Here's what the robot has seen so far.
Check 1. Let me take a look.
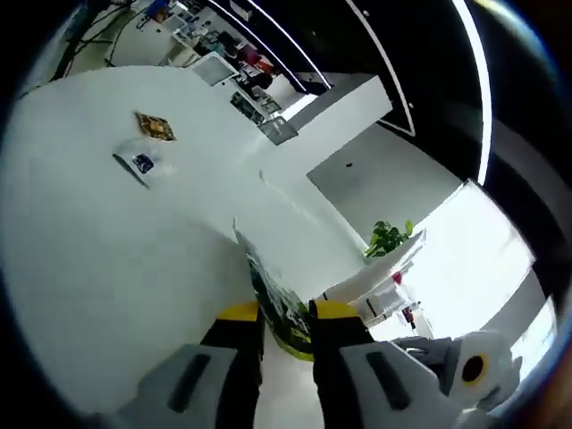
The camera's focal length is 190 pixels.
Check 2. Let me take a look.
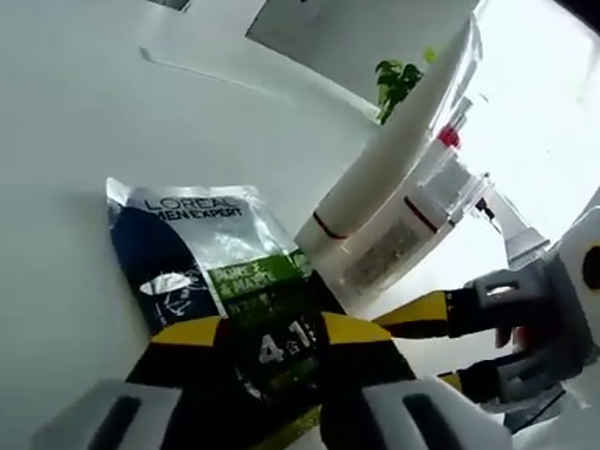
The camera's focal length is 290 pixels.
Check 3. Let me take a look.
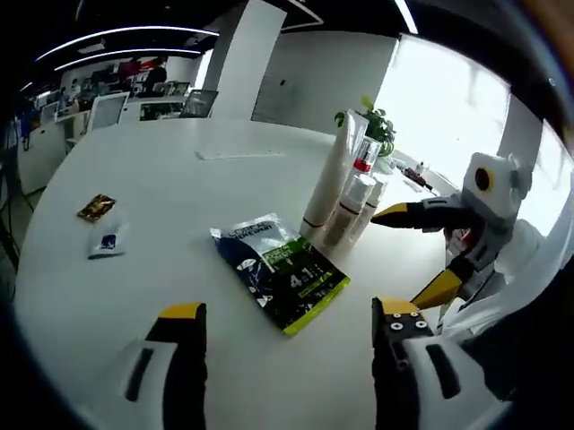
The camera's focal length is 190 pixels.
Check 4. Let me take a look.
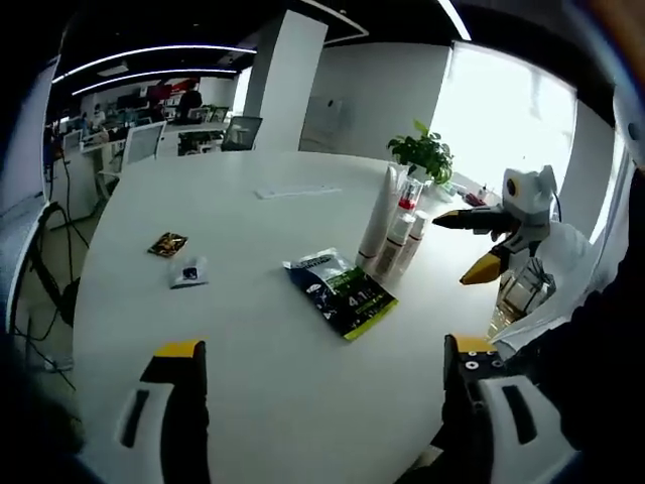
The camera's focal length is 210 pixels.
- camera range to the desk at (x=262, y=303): 26.0 centimeters
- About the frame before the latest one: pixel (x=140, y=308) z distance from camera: 11.9 centimeters
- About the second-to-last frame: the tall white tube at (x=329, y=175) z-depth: 21.7 centimeters
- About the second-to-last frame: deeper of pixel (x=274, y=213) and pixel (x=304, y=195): pixel (x=304, y=195)
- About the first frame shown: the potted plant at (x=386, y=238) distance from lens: 96.7 centimeters
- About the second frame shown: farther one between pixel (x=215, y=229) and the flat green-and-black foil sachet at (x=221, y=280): pixel (x=215, y=229)
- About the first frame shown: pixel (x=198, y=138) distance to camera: 29.5 centimeters
